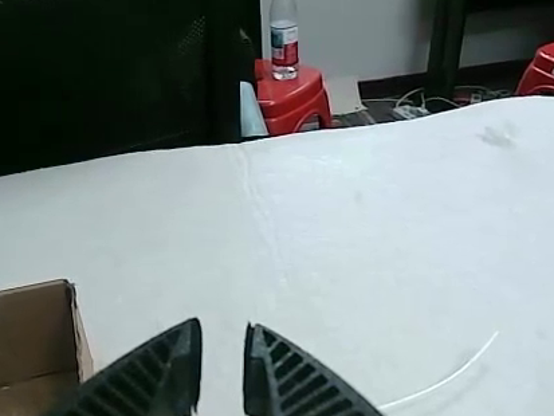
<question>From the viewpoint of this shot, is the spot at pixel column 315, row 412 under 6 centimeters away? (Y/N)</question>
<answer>N</answer>
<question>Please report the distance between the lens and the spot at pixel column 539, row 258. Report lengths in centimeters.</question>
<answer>34</answer>
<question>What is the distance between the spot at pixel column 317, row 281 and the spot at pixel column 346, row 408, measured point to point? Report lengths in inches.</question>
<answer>9</answer>
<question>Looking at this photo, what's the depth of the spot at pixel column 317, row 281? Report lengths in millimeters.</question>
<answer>330</answer>
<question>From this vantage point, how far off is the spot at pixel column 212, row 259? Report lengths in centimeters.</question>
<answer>35</answer>
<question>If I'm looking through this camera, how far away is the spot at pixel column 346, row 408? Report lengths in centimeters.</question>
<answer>11</answer>
